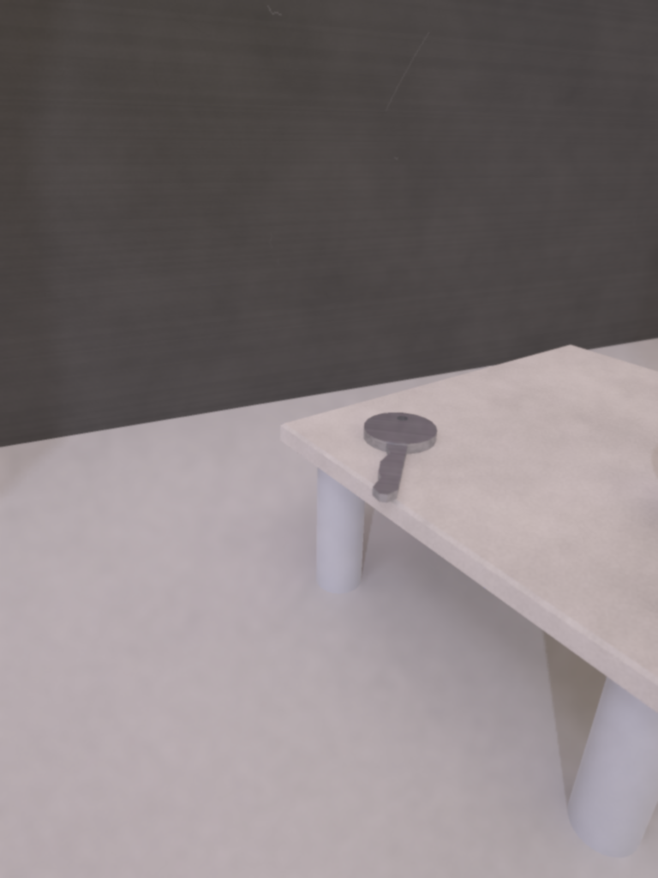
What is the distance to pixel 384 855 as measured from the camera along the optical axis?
15.4cm

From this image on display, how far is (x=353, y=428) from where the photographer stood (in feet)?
0.713

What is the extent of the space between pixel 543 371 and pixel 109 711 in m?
0.216

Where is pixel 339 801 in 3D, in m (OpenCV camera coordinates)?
(0.003, 0.098, 0.166)

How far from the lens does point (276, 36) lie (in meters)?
0.319

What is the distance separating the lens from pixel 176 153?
322 mm

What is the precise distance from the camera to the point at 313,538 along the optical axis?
0.897 feet

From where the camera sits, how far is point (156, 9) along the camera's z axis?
293 millimetres

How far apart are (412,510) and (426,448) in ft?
0.121

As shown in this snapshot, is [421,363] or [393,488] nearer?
[393,488]

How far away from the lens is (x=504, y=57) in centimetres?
37.9

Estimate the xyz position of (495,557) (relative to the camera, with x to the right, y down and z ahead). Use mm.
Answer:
(41, 29, 152)

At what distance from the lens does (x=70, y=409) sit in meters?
0.353

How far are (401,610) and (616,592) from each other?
0.341 feet

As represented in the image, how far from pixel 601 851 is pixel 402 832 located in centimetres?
5.0

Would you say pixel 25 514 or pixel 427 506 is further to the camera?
pixel 25 514

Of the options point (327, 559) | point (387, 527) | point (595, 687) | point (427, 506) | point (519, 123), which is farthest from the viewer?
point (519, 123)
